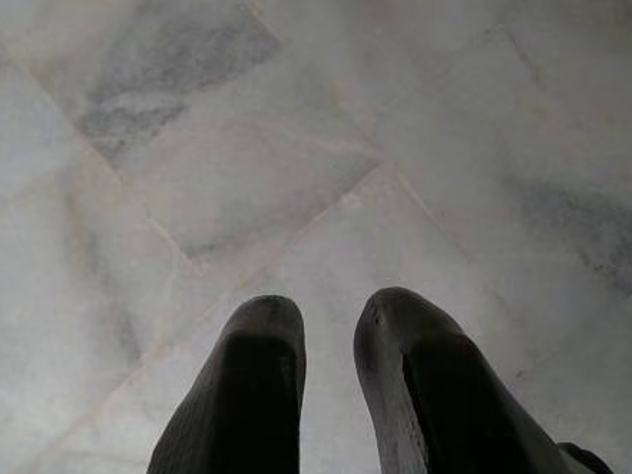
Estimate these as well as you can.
Relative to the camera, the grey marble floor seen at (112, 146) sits at a depth of 71.1cm.
The Euclidean distance from the grey marble floor seen at (112, 146) to point (35, 112) measures 11.4cm.
Between point (248, 36) and point (606, 242), the distance is 47.1cm.
